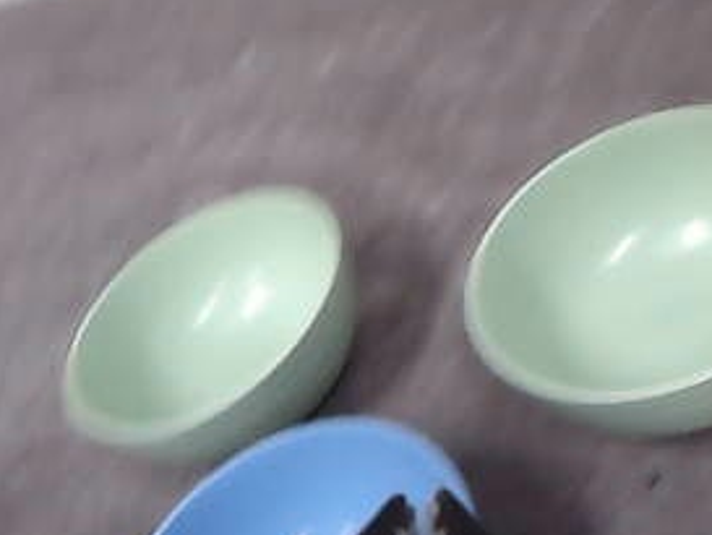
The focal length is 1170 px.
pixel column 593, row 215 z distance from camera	18 inches
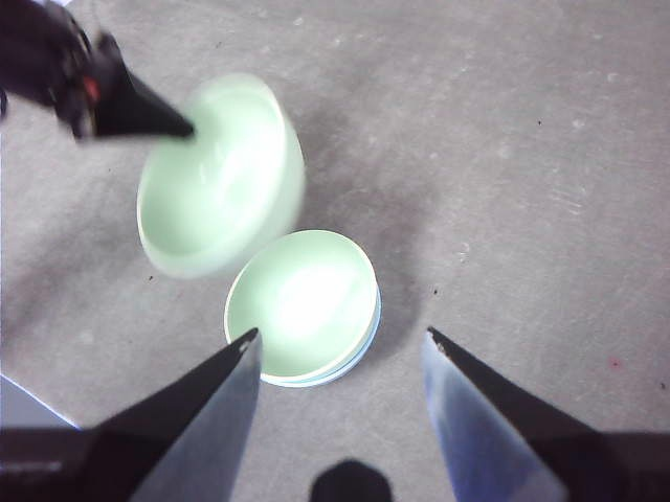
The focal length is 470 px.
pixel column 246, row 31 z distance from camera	27 inches
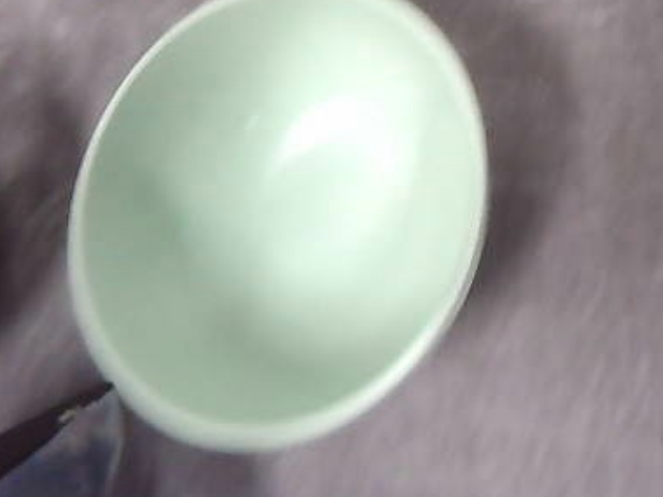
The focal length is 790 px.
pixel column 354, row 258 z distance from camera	11 inches
